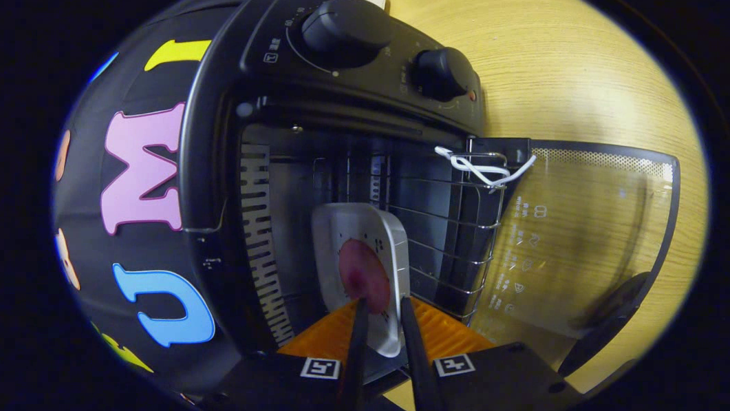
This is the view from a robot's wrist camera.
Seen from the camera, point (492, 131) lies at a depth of 6.7 inches.
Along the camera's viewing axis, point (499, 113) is 6.3 inches out.
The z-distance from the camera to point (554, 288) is 4.9 inches.
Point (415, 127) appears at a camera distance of 4.9 inches.
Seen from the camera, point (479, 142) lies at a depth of 5.7 inches.
